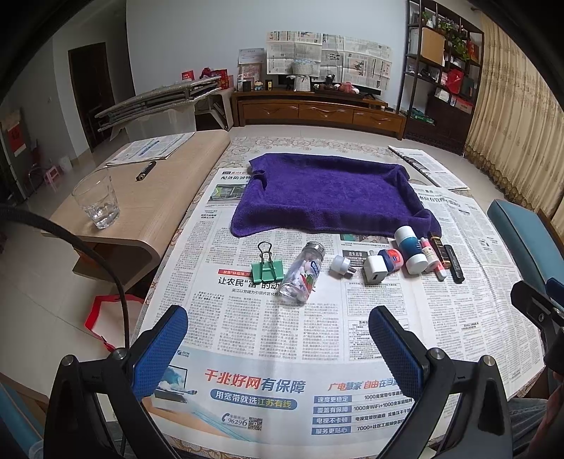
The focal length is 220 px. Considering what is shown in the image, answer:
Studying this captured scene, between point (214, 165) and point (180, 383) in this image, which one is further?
point (214, 165)

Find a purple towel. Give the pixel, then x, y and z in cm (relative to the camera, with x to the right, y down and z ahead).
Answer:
(323,190), at (9.2, -11.2, 42.6)

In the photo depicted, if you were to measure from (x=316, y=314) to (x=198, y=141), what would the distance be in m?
0.558

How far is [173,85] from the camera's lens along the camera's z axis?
1.235 metres

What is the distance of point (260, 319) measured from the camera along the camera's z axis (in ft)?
0.835

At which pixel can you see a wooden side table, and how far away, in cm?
[166,184], 38.8 cm

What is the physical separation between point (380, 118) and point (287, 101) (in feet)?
3.243

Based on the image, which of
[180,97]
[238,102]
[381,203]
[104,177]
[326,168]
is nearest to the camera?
[104,177]

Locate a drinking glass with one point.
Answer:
[97, 200]

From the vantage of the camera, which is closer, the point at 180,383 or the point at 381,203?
the point at 180,383

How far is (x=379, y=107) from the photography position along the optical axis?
1.792 metres

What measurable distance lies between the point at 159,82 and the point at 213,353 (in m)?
3.049

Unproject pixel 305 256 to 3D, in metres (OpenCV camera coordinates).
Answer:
(0.035, 0.013, 0.279)

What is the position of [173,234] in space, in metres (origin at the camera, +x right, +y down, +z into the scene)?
(-0.186, -0.021, 0.354)

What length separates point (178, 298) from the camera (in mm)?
270

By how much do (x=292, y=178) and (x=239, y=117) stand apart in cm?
193.5

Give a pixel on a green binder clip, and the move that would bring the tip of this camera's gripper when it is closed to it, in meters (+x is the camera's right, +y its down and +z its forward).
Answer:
(267, 268), offset (-0.015, -0.005, 0.157)

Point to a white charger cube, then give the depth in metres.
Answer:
[375, 271], 0.268 metres

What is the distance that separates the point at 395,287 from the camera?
0.915ft

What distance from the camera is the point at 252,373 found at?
20.9 cm

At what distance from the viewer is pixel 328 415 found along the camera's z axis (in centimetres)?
17.4

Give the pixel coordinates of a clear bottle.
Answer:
(301, 274)

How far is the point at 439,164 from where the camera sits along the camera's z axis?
59.6 centimetres
